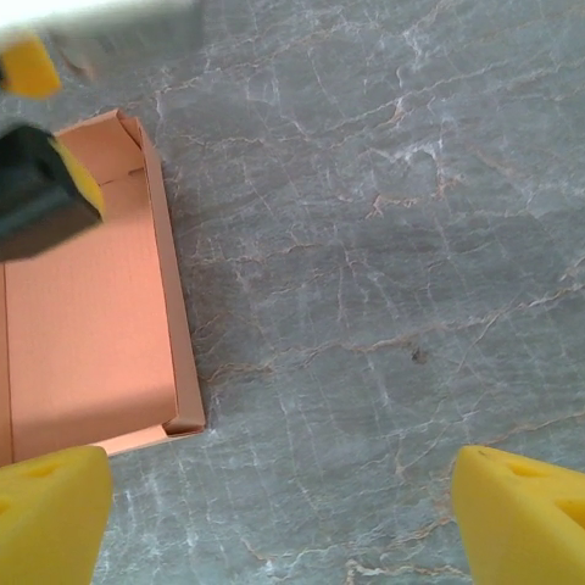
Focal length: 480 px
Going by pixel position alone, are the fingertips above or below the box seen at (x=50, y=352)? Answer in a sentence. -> The fingertips appear below the box seen at (x=50, y=352) in the picture.
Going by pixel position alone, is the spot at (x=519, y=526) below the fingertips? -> Yes.
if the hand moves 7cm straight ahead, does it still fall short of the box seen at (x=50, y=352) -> Yes
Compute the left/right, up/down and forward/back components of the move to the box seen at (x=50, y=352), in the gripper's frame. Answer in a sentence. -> It's 11.8cm left, 6.4cm down and 13.7cm forward in the gripper's frame.
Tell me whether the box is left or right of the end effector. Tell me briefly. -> left
